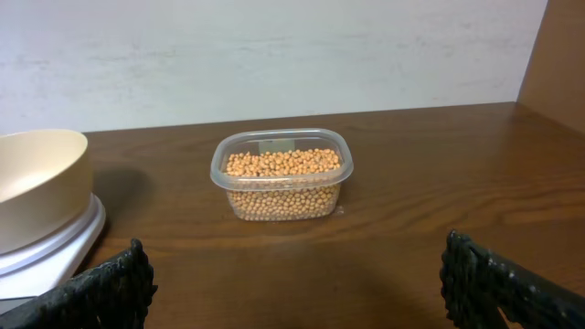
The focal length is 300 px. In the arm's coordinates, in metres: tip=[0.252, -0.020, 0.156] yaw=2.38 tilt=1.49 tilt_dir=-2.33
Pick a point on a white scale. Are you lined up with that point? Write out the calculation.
White scale: at (46, 256)
Going straight down, the gripper lands: below the picture
Offset right in the picture: about -0.246 m
Offset up in the picture: about 0.139 m
Picture right, in the arm's axes = (cos(yaw), sin(yaw)) = (cos(2.38), sin(2.38)) = (-0.724, 0.690)
Picture up, in the arm's axes = (-sin(yaw), cos(yaw)) = (-0.690, -0.724)
Move = offset right * picture right + offset up * picture up = -0.246 * (-0.724, 0.690) + 0.139 * (-0.690, -0.724) = (0.082, -0.270) m
Goal = tip + move = (0.252, -0.020) + (0.082, -0.270) = (0.334, -0.290) m
Distance to move = sqrt(0.082^2 + (-0.270)^2) = 0.282 m
Lined up (within 0.02 m)? 0.282 >= 0.02, so no
